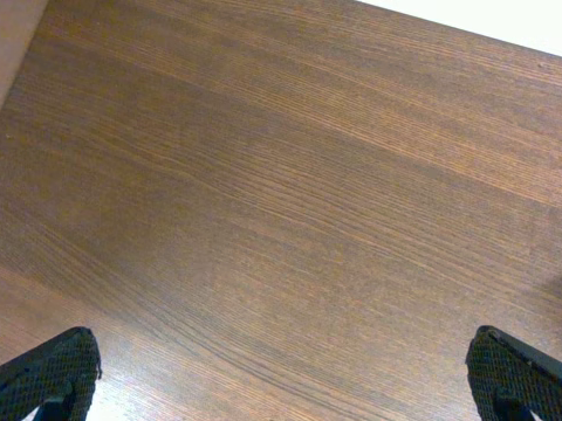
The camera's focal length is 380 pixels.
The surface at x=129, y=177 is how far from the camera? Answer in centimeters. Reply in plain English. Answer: The surface at x=129, y=177 is at a depth of 43.5 centimeters.
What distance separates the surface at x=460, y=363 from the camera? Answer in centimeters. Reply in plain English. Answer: The z-distance from the camera to the surface at x=460, y=363 is 36.2 centimeters.
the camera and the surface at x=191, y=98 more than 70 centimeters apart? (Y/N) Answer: N.
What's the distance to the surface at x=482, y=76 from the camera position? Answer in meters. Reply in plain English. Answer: The surface at x=482, y=76 appears at a camera distance of 0.388 meters.
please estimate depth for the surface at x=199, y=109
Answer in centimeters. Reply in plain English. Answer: From the lens, the surface at x=199, y=109 is about 43.1 centimeters away.
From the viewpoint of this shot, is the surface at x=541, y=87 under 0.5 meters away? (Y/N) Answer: Y.
